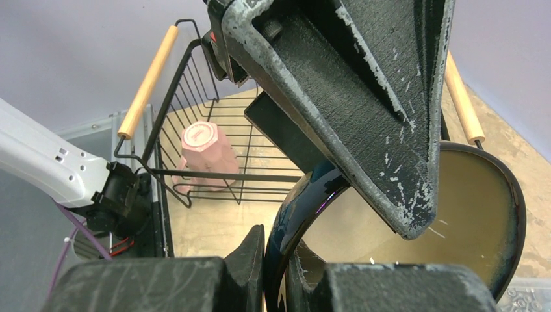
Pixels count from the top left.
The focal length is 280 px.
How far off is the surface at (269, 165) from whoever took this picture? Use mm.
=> ~562 mm
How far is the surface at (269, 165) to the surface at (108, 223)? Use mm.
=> ~287 mm
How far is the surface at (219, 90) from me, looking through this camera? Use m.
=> ~0.664 m
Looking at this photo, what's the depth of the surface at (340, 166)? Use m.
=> ~0.082 m
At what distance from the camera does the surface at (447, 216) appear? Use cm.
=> ~14.7 cm
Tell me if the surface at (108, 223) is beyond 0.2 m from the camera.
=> Yes
